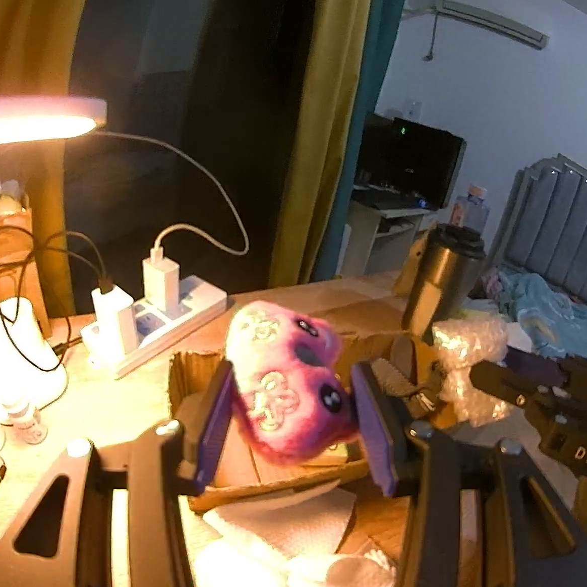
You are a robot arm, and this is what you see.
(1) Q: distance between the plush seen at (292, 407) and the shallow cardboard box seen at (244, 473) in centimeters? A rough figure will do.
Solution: 17
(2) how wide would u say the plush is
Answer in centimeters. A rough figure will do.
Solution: 4
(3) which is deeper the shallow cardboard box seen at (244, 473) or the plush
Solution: shallow cardboard box
